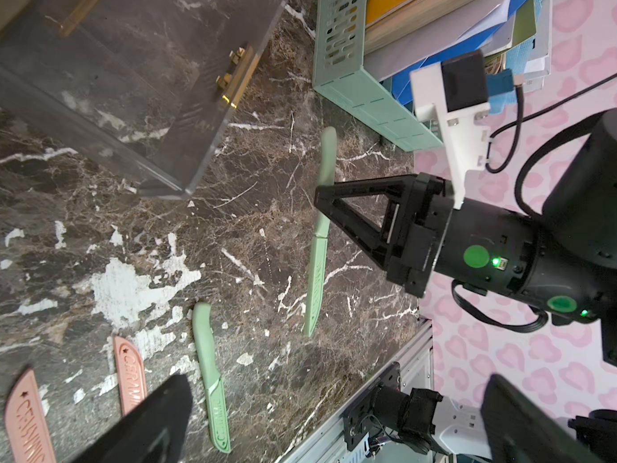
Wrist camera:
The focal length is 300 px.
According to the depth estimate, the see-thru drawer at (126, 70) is 275 mm from the camera.
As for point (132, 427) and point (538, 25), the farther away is point (538, 25).
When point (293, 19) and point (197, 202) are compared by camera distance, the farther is point (293, 19).
